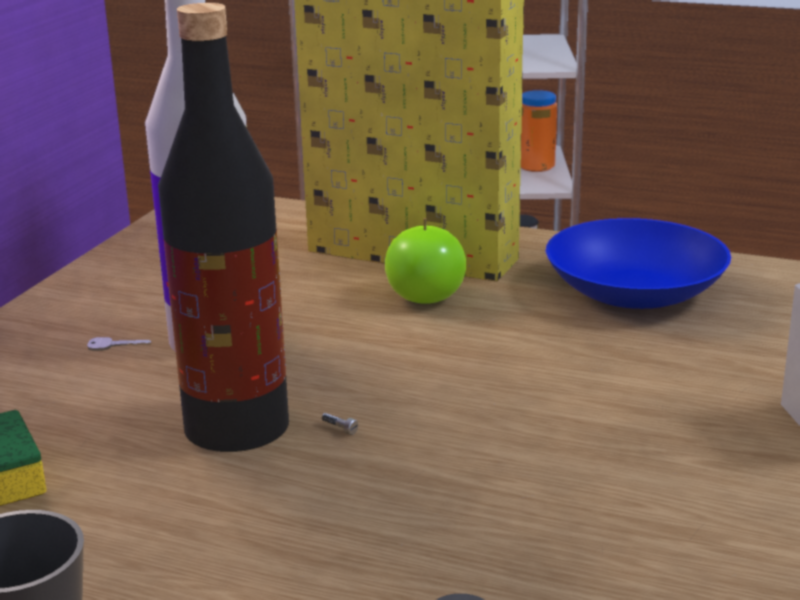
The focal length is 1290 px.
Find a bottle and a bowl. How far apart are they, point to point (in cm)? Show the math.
Bottle: at (221, 255), depth ≈ 83.7 cm
Bowl: at (637, 261), depth ≈ 116.9 cm
Difference in the image plane ≈ 33.2 cm
Depth difference = 116.9 - 83.7 = 33.2 cm
Straight-line distance = sqrt(difference in the image plane^2 + depth difference^2) = sqrt(33.2^2 + 33.2^2) = 47.0 cm
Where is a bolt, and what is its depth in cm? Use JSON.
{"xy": [344, 424], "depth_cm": 91.2}
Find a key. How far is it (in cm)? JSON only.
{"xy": [109, 343], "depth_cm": 105.1}
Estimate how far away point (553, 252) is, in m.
1.133
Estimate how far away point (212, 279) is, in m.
0.843
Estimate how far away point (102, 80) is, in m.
1.378
